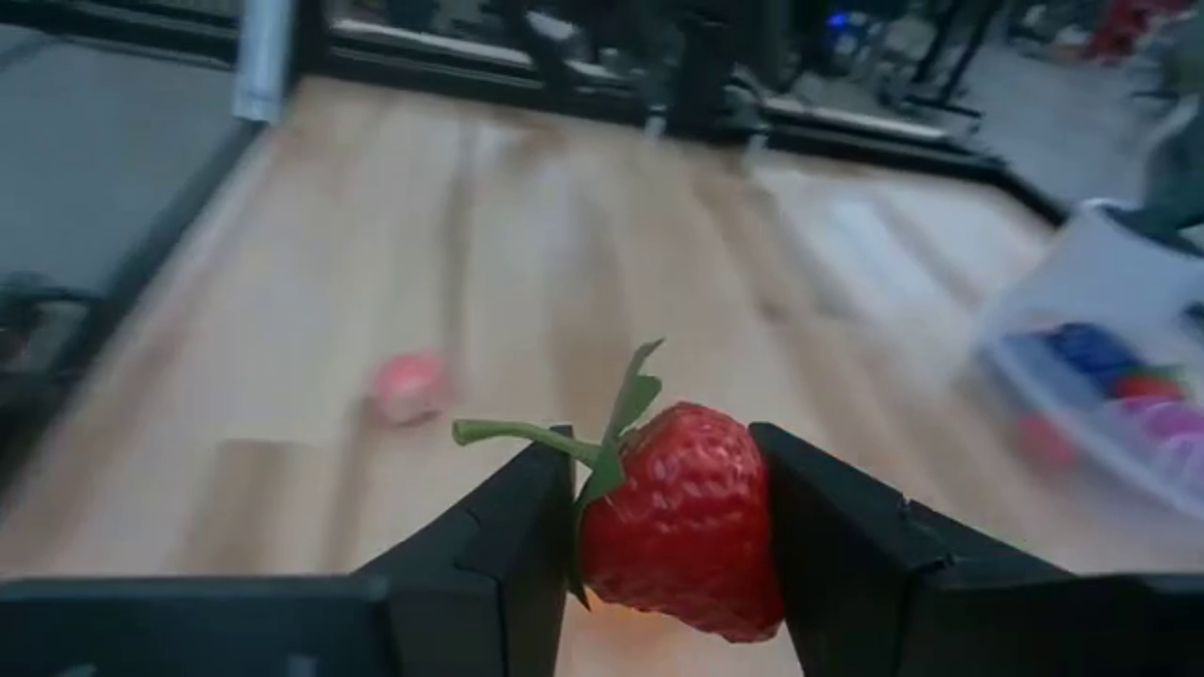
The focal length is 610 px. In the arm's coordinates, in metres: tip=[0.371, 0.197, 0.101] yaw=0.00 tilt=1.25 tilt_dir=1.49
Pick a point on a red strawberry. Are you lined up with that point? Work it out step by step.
Red strawberry: at (680, 518)
Going straight down, the gripper lands at: (664, 447)
Offset right in the image ≈ -0.002 m
Offset up in the image ≈ -0.022 m
Image right, in the arm's axes = (cos(yaw), sin(yaw)) = (cos(0.00), sin(0.00)) = (1.000, 0.000)
Image up, in the arm's axes = (-sin(yaw), cos(yaw)) = (0.000, 1.000)
Move = offset right × image right + offset up × image up = -0.002 × (1.000, 0.000) + (-0.022) × (0.000, 1.000) = (-0.002, -0.022) m
Goal = tip + move = (0.371, 0.197) + (-0.002, -0.022) = (0.369, 0.175) m
Distance to move = √((-0.002)² + (-0.022)²) = 0.022 m
Lined up (within 0.02 m)? 0.022 ≥ 0.02, so no
